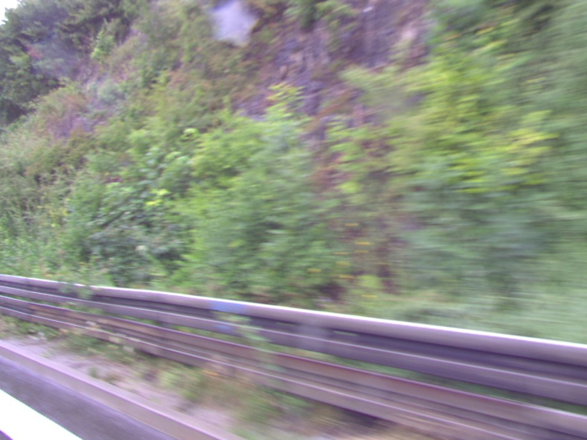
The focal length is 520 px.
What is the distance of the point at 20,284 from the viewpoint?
28.8 ft

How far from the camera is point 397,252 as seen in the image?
6.23 meters

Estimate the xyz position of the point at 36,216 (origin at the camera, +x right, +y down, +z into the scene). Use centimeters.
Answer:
(-744, -8, 1628)

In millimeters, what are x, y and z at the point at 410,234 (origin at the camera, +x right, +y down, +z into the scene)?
(1457, 172, 6355)

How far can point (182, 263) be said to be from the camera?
880 centimetres

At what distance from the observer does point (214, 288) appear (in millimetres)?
7086

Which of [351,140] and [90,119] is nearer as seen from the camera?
[351,140]

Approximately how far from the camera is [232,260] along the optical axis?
751 centimetres

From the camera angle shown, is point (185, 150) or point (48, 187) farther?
point (48, 187)

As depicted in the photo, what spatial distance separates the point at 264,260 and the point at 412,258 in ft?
7.69

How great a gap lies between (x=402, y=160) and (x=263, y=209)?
2.28m

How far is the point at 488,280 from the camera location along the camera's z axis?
474 centimetres

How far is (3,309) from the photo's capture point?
9.39m

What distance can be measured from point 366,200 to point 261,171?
7.31ft

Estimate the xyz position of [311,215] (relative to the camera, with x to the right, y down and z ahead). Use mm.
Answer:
(258, -57, 7088)

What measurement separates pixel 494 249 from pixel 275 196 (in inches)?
140

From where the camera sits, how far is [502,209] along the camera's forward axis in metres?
5.55

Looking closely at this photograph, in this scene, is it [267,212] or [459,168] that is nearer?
[459,168]

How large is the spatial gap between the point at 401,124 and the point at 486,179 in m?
3.22

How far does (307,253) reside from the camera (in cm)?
685

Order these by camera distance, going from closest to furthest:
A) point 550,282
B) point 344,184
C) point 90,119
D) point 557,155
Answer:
1. point 550,282
2. point 557,155
3. point 344,184
4. point 90,119

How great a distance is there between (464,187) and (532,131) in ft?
3.60

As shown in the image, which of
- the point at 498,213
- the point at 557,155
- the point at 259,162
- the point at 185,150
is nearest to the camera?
the point at 498,213
